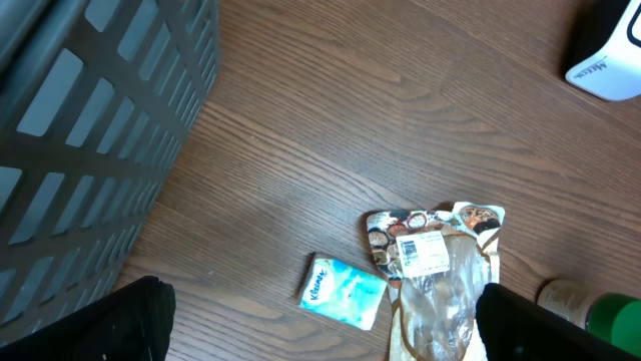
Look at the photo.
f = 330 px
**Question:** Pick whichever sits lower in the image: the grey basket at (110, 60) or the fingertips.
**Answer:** the fingertips

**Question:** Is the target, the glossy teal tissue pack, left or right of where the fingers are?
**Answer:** right

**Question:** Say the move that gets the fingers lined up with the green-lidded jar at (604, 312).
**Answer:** 10.6 inches to the right, then 6.8 inches down

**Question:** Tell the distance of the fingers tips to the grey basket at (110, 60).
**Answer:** 4.6 inches

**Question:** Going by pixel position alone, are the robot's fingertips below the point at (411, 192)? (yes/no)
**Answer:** yes

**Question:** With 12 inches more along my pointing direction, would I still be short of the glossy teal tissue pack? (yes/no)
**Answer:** no

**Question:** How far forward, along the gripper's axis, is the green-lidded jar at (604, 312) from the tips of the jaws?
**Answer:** 5.9 inches

